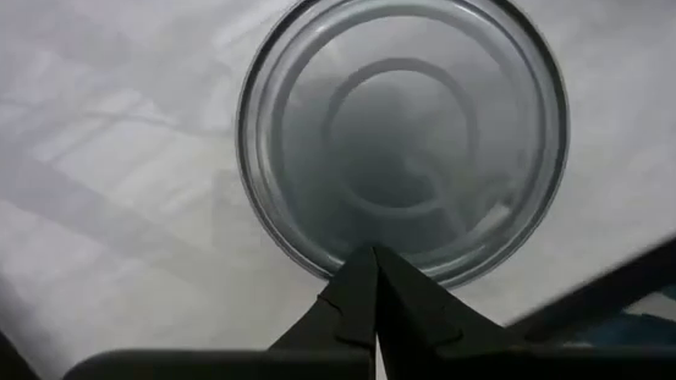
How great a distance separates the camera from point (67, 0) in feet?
0.428

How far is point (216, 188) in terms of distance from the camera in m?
0.141

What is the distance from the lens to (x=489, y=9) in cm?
12.3

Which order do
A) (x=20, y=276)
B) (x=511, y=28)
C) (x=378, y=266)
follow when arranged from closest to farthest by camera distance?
(x=378, y=266)
(x=511, y=28)
(x=20, y=276)

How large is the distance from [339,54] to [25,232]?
130 mm

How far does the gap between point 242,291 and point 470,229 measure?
84mm

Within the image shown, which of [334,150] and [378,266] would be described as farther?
[334,150]

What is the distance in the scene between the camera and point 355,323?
2.49 inches

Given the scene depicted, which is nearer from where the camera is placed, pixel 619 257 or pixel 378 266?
pixel 378 266

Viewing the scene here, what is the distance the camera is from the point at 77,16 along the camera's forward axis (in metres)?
0.131

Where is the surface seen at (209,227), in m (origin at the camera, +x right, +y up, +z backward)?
(-0.047, -0.014, -0.143)

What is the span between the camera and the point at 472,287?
14.5 centimetres

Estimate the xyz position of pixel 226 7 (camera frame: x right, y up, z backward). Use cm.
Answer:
(-3.7, 6.0, -13.1)

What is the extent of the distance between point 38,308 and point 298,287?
0.327 feet

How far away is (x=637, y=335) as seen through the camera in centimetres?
14.8

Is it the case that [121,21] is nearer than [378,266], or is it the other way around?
[378,266]

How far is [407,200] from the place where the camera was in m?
0.133

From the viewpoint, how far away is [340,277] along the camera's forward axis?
8.2 centimetres

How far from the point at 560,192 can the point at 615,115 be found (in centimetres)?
3.2

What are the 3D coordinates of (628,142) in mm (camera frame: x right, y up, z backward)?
(101, 17, -138)

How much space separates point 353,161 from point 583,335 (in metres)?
0.109

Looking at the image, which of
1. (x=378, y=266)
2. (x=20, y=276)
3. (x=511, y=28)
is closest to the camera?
(x=378, y=266)

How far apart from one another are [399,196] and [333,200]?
22 mm
